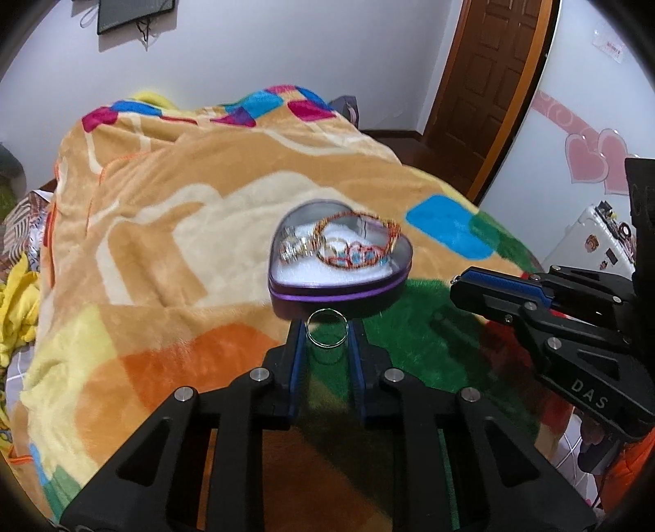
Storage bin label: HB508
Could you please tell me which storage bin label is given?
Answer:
HB508
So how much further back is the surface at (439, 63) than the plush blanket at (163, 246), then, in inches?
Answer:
About 47.7 in further away.
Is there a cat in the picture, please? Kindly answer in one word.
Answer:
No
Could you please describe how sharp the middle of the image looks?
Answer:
Fairly sharp and clear
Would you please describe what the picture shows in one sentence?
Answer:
A black gripper holds a ring in front of an open purple container of jewellery on a colourful blanket, with another gripper marked DAS at the right and a wooden door in the background.
